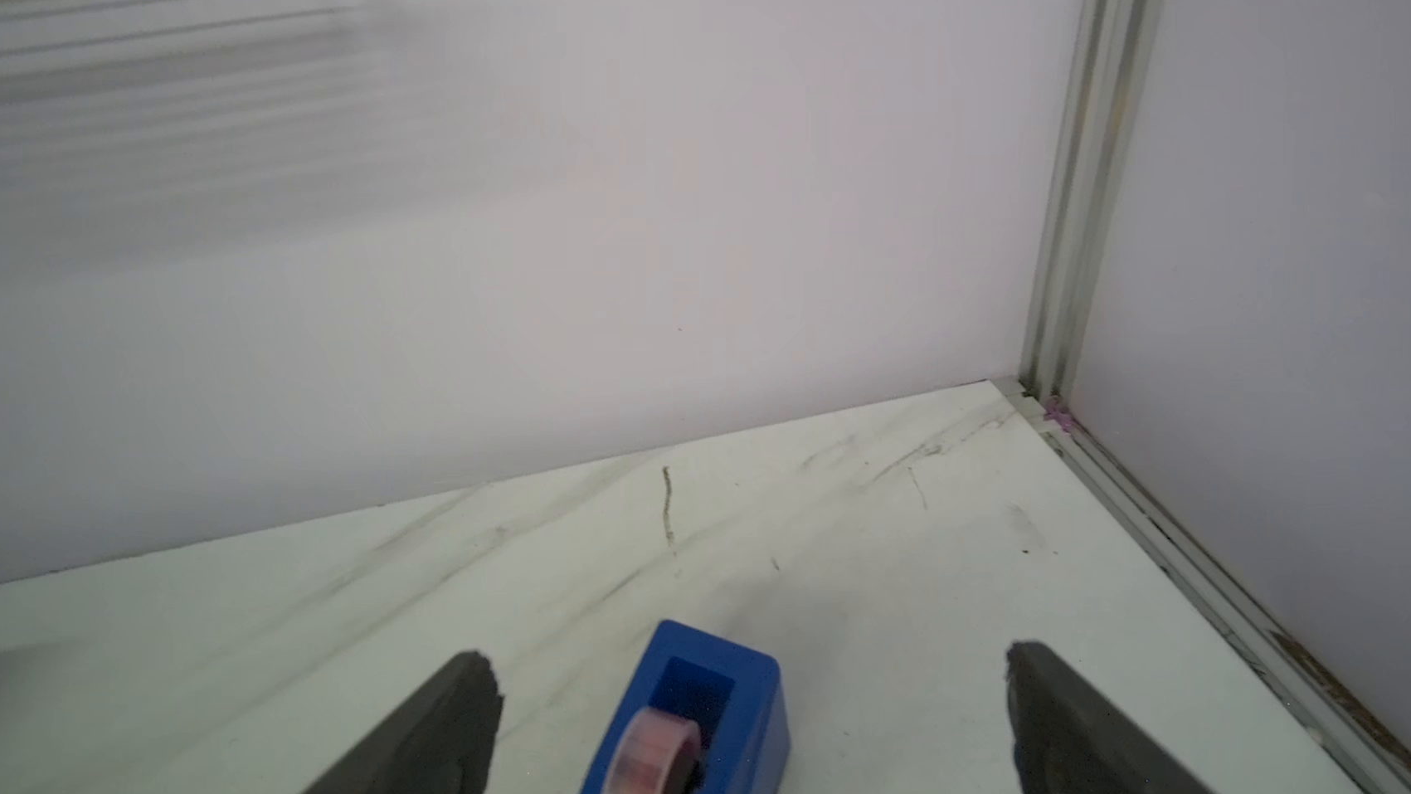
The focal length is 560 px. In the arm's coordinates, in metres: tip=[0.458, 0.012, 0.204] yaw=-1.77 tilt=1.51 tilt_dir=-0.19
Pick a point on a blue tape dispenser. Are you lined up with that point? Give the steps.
Blue tape dispenser: at (759, 728)
Going straight down, the gripper lands: below the image
Gap right in the image ≈ -0.008 m
Gap up in the image ≈ 0.063 m
Image right, in the arm's axes = (cos(yaw), sin(yaw)) = (cos(-1.77), sin(-1.77)) = (-0.198, -0.980)
Image up, in the arm's axes = (-sin(yaw), cos(yaw)) = (0.980, -0.198)
Move = gap right * image right + gap up * image up = -0.008 * (-0.198, -0.980) + 0.063 * (0.980, -0.198) = (0.063, -0.005) m
Target = tip + move = (0.458, 0.012) + (0.063, -0.005) = (0.521, 0.007) m
Distance to move = sqrt(0.063^2 + (-0.005)^2) = 0.063 m
Lined up (within 0.02 m)? 0.063 >= 0.02, so no
